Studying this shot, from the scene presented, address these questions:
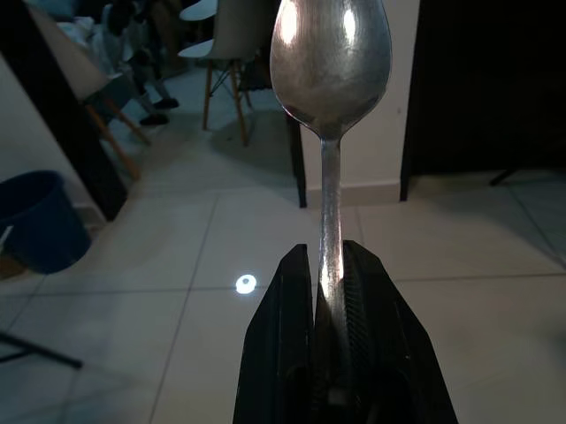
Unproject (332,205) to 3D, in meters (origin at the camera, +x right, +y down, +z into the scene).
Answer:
(0.014, -0.001, 0.100)

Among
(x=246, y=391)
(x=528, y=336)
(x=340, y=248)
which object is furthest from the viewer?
(x=528, y=336)

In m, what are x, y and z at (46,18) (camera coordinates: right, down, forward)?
(-0.706, -0.570, 1.083)

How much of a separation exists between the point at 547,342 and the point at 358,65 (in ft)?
3.287

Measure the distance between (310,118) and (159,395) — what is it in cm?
93.2

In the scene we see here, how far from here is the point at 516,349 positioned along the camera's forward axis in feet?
2.736

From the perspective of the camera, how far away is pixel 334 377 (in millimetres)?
70

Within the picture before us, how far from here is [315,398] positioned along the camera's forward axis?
0.067 metres

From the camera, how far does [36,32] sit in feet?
3.442

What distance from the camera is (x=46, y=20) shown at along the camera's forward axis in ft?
3.559

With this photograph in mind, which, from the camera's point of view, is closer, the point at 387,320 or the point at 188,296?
the point at 387,320

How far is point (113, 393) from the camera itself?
875 millimetres

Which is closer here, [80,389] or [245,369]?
[245,369]

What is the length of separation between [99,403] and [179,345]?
8.50 inches

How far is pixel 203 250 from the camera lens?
1192 millimetres

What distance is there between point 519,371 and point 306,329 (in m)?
0.966

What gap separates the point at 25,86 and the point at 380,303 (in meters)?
1.252

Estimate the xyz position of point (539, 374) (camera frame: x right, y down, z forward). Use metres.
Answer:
(0.570, 0.371, 0.798)

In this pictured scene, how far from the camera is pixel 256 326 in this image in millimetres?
78

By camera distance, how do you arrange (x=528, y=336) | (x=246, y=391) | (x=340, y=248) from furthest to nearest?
(x=528, y=336) > (x=340, y=248) > (x=246, y=391)

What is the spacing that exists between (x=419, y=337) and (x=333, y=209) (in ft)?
0.128

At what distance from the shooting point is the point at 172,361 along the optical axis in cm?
91.7
